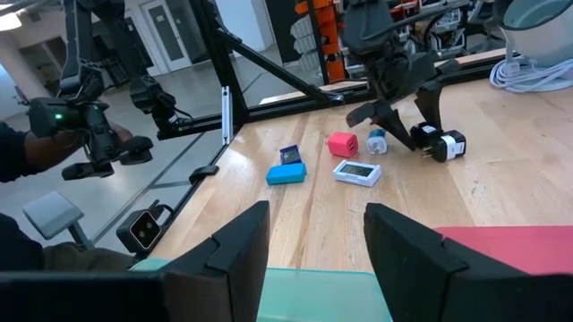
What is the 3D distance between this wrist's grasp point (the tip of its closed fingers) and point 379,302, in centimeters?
15.3

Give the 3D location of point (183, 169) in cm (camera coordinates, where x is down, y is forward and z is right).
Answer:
(6.7, 261.7, -94.0)

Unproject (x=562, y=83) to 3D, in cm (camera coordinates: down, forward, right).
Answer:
(-13.1, 47.6, 45.8)

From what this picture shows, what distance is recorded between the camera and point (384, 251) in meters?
0.087

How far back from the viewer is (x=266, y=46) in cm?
483.7

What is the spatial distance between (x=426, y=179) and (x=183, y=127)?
0.674 meters

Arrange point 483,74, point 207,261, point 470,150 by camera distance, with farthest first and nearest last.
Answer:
point 483,74, point 470,150, point 207,261

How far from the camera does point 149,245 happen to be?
0.410 meters

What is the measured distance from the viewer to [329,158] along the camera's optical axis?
50.3 cm

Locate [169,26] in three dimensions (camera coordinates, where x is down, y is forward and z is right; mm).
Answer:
(-2214, 4668, -1922)

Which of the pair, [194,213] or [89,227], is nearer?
[194,213]

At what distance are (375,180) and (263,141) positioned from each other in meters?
0.297

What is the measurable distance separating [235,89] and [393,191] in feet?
1.608

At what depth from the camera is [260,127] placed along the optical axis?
716mm

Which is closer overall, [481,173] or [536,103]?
[481,173]

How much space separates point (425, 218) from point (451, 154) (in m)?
0.119

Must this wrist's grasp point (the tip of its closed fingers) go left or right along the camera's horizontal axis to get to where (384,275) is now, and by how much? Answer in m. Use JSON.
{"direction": "right", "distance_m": 0.019}

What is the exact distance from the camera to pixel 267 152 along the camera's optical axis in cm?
58.9

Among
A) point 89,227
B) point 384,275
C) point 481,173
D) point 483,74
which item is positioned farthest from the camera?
point 89,227

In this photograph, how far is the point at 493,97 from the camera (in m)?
0.524

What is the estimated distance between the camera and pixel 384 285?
3.45 inches

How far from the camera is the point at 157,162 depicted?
2933mm

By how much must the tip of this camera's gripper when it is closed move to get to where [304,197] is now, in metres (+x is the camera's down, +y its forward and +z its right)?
(0.033, 0.319, 0.015)

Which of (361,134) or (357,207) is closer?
(357,207)

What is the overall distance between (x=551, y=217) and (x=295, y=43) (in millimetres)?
2668

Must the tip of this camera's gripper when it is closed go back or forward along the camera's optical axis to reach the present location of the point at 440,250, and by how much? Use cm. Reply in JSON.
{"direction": "back", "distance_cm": 4.3}

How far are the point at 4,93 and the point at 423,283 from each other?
5683mm
